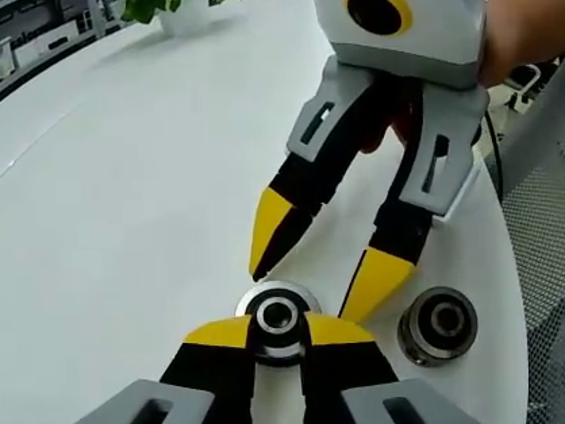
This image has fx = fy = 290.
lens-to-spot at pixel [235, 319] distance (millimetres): 110
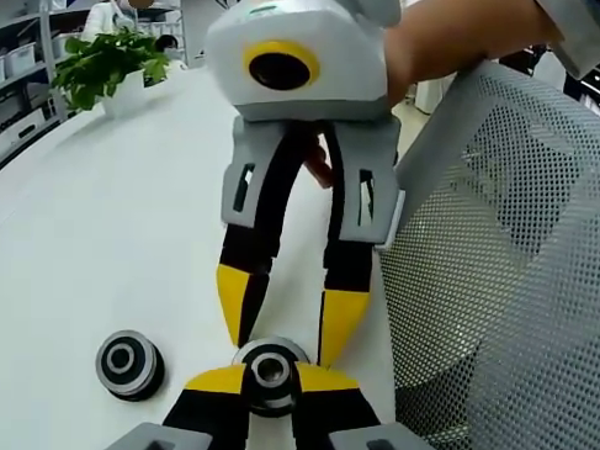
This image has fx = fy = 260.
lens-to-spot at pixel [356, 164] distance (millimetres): 118
